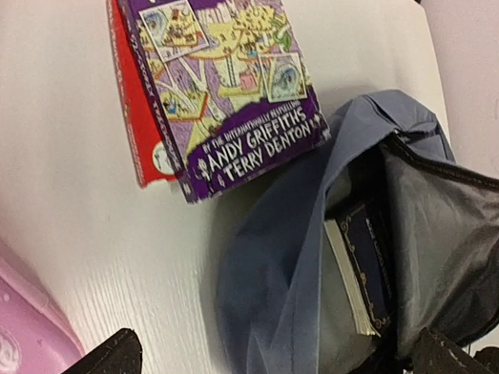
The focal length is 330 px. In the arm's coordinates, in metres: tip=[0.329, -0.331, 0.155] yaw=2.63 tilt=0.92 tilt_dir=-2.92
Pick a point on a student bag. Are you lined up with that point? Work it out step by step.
Student bag: at (270, 285)
Spot straight below the gripper: (130, 279)
Error right in the picture ≈ 0.085 m
Error up in the picture ≈ -0.004 m
Picture right, in the arm's axes = (cos(yaw), sin(yaw)) = (cos(2.63), sin(2.63)) = (-0.872, 0.490)
Picture up, in the arm's axes = (-sin(yaw), cos(yaw)) = (-0.490, -0.872)
Move = error right * picture right + error up * picture up = 0.085 * (-0.872, 0.490) + (-0.004) * (-0.490, -0.872) = (-0.072, 0.045) m
Target = tip + move = (0.329, -0.331) + (-0.072, 0.045) = (0.257, -0.286) m
Distance to move = sqrt((-0.072)^2 + 0.045^2) = 0.085 m
Lined up (within 0.02 m)? 0.085 >= 0.02, so no
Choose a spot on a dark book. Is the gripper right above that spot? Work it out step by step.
Dark book: at (365, 265)
Spot straight below the gripper: (130, 279)
Error right in the picture ≈ 0.223 m
Error up in the picture ≈ -0.005 m (measured parallel to the ground, though from here the point appears above the landing spot)
Picture right, in the arm's axes = (cos(yaw), sin(yaw)) = (cos(2.63), sin(2.63)) = (-0.872, 0.490)
Picture up, in the arm's axes = (-sin(yaw), cos(yaw)) = (-0.490, -0.872)
Move = error right * picture right + error up * picture up = 0.223 * (-0.872, 0.490) + (-0.005) * (-0.490, -0.872) = (-0.192, 0.114) m
Target = tip + move = (0.329, -0.331) + (-0.192, 0.114) = (0.137, -0.217) m
Distance to move = sqrt((-0.192)^2 + 0.114^2) = 0.223 m
Lined up (within 0.02 m)? 0.223 >= 0.02, so no
